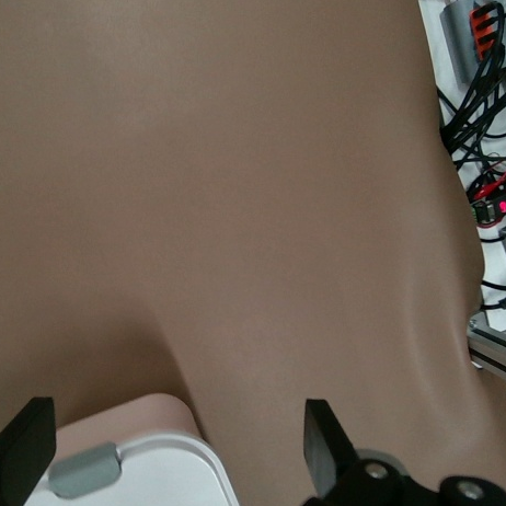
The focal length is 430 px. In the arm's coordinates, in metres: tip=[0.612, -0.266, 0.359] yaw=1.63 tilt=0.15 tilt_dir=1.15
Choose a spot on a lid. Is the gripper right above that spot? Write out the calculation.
Lid: at (172, 475)
Spot straight below the gripper: (158, 266)
Gap right in the image ≈ 0.003 m
Gap up in the image ≈ -0.175 m
Image right, in the arm's axes = (cos(yaw), sin(yaw)) = (cos(1.63), sin(1.63)) = (-0.059, 0.998)
Image up, in the arm's axes = (-sin(yaw), cos(yaw)) = (-0.998, -0.059)
Move = gap right * image right + gap up * image up = 0.003 * (-0.059, 0.998) + (-0.175) * (-0.998, -0.059) = (0.174, 0.013) m
Target = tip + move = (0.612, -0.266) + (0.174, 0.013) = (0.786, -0.253) m
Length of the move = sqrt(0.174^2 + 0.013^2) = 0.174 m
Lined up (within 0.02 m)? 0.174 >= 0.02, so no
